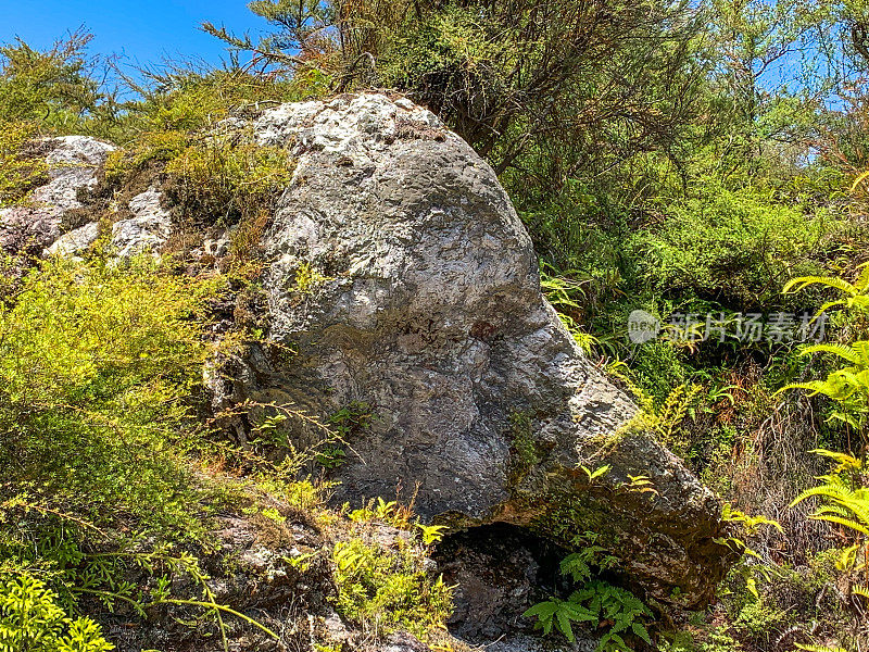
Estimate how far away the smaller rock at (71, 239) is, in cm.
406.6
